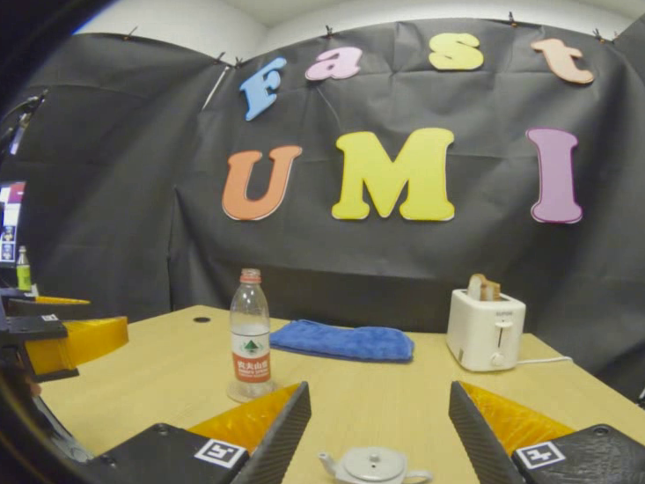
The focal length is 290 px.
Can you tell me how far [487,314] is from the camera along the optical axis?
0.500m

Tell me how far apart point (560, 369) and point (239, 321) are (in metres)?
0.683

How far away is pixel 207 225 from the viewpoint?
1071 mm

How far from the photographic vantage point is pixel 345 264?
0.880 m

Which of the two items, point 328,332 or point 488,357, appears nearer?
point 488,357

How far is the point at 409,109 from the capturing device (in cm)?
83.3

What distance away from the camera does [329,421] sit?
0.347m

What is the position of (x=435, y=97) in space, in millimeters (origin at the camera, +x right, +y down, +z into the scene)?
(334, -556, 798)

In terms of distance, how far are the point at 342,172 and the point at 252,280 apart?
61.9 cm

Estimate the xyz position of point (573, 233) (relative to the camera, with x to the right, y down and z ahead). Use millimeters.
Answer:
(675, -57, 582)

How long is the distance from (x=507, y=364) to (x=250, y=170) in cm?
104.5

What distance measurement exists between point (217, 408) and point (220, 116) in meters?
1.211

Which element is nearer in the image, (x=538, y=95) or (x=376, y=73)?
(x=538, y=95)

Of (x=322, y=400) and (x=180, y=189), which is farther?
(x=180, y=189)

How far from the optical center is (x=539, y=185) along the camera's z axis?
62.8 cm

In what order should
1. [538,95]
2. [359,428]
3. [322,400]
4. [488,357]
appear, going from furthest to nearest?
[538,95], [488,357], [322,400], [359,428]

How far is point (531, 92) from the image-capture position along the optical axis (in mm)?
630

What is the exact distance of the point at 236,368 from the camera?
0.395 m

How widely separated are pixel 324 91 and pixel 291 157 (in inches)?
12.76

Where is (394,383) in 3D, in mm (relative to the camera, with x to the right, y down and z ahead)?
(130, 303, 481)

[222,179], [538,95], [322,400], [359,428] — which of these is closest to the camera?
[359,428]

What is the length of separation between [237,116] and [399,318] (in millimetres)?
1098

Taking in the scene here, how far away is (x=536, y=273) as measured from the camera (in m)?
0.647
